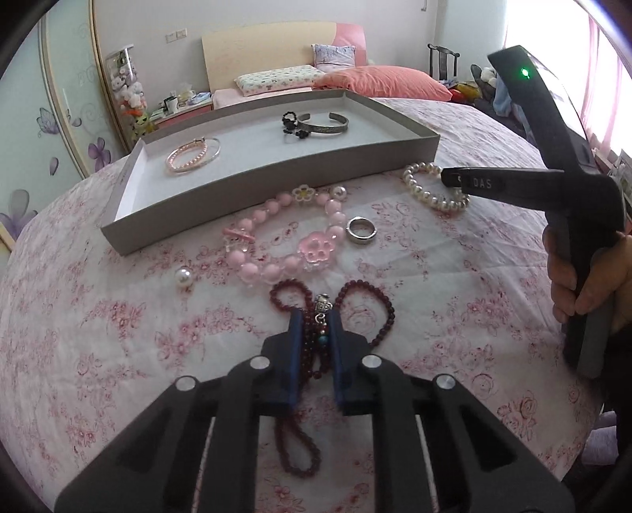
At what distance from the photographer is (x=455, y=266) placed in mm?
150

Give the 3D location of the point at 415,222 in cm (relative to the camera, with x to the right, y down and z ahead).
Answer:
(7.8, -2.7, 17.6)

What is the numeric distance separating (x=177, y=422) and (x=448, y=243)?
188 mm

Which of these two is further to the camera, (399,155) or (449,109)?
(449,109)

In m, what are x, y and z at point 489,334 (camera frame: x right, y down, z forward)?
(0.109, 0.048, 0.117)

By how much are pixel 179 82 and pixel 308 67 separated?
108.8 cm

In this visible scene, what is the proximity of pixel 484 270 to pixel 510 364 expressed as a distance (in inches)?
2.83

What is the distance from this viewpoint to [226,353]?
0.383 ft

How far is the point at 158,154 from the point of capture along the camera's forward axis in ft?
0.869

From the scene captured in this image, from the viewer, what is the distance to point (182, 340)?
12.0 centimetres

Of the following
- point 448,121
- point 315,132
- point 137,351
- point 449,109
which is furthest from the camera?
point 449,109

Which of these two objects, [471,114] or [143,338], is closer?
[143,338]

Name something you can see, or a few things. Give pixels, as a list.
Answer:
- pink bead bracelet (277, 237)
- bunched dark red bead necklace (371, 295)
- silver ring (362, 231)

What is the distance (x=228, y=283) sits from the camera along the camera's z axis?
0.145 m

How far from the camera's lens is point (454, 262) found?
0.498 ft

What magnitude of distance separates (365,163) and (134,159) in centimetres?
27.0

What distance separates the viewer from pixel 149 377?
10.4cm

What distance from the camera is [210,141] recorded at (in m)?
0.272
